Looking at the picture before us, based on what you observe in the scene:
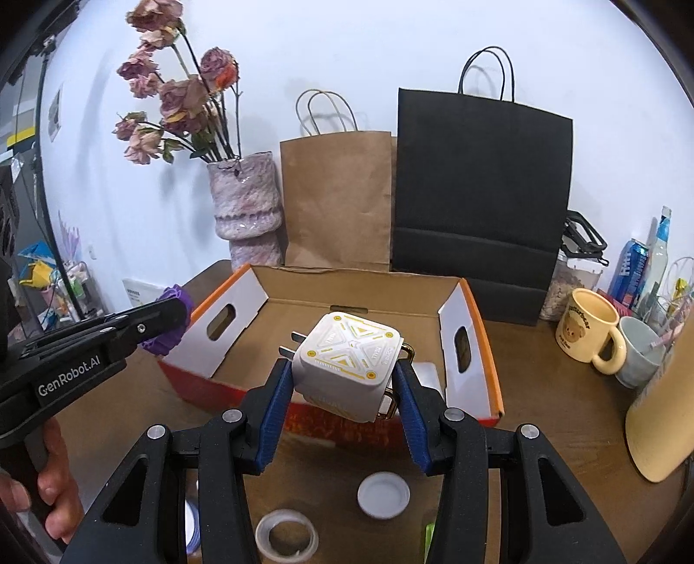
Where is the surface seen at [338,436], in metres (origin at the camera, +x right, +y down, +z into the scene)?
(-0.004, 0.123, 0.208)

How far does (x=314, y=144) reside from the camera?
0.39m

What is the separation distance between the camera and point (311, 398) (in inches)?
4.57

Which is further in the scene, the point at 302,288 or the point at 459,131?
the point at 302,288

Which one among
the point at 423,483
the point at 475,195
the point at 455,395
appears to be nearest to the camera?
the point at 423,483

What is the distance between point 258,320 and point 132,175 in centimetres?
73.0

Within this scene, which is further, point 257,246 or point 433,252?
point 257,246

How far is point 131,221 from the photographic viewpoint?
701 millimetres

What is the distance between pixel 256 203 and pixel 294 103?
20.7cm

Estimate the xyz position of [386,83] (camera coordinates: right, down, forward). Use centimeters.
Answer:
(7.1, -34.8, 33.4)

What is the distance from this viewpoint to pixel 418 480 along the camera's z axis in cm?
18.3

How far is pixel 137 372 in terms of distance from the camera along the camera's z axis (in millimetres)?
286

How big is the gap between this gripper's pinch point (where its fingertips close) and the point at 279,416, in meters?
0.05

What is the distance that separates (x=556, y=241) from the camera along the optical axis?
10.96 inches

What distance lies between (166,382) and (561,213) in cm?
57.1

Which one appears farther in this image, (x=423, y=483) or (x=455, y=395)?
(x=455, y=395)

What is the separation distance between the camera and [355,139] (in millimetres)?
358

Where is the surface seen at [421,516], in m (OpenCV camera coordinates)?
(0.063, 0.179, 0.152)

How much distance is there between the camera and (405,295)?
0.37 metres

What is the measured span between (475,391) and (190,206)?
71.7 centimetres

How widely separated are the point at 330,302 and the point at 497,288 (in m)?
0.26

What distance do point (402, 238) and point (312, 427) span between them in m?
0.27

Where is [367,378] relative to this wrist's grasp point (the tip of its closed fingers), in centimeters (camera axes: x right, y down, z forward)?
(0.9, -0.3, -2.6)

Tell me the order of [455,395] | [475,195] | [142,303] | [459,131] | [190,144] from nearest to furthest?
[455,395]
[459,131]
[475,195]
[190,144]
[142,303]

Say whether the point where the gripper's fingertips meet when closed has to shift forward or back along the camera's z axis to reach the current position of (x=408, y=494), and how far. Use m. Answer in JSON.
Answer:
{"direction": "forward", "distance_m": 0.031}

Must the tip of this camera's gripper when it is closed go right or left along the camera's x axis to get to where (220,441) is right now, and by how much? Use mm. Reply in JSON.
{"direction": "left", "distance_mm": 34}

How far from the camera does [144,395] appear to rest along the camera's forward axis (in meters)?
0.25
